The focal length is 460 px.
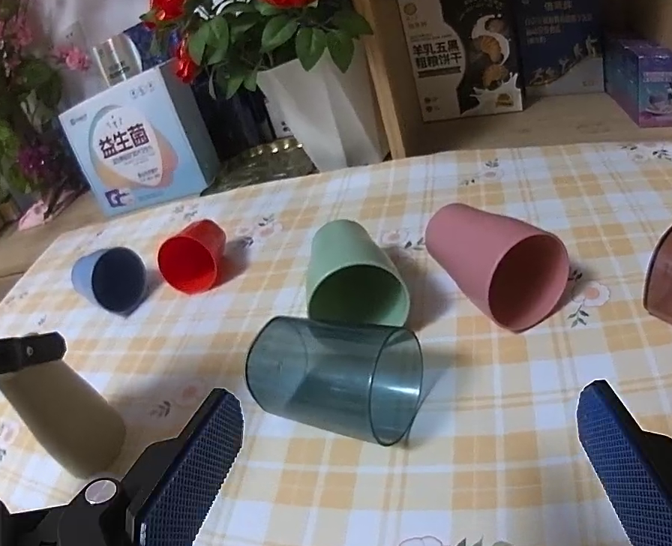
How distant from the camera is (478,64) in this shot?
2.193 ft

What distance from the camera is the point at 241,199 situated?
642mm

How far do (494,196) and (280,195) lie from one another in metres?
0.283

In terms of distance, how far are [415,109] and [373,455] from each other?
22.47 inches

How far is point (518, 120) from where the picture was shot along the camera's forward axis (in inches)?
26.22

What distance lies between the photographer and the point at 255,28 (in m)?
0.487

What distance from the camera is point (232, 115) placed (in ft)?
2.760

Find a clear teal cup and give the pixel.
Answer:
(335, 379)

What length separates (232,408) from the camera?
0.375 ft

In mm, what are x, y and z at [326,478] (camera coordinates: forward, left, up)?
(263, 9, -124)

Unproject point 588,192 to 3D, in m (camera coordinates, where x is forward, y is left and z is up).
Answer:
(0.419, -0.255, 0.084)

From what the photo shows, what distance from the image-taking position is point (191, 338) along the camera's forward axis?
414 millimetres

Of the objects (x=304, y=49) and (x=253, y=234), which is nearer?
(x=304, y=49)

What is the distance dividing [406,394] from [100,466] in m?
0.245

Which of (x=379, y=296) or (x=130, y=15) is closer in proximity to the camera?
(x=379, y=296)

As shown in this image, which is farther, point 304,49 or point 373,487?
point 304,49

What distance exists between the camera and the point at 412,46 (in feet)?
2.217

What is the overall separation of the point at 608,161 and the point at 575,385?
1.076ft
